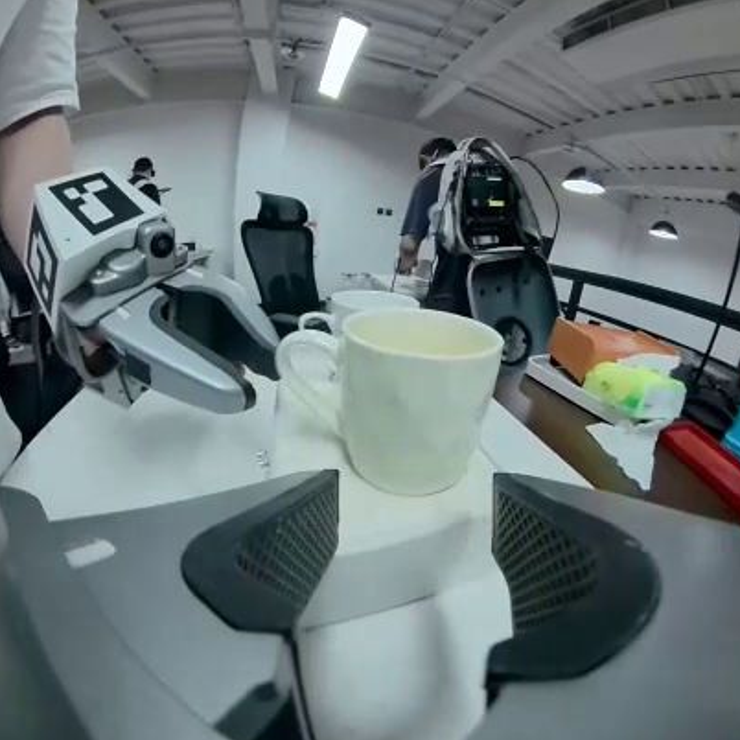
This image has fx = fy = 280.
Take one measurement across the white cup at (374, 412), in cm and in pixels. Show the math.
Actual size ~ 9.6 cm
Opposite edges: (359, 473), (400, 309)
Size in pixels = sqrt((400 - 359)**2 + (473 - 309)**2) = 169 px
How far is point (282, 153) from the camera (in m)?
2.77
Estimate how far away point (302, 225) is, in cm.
145.7
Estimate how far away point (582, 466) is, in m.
0.28
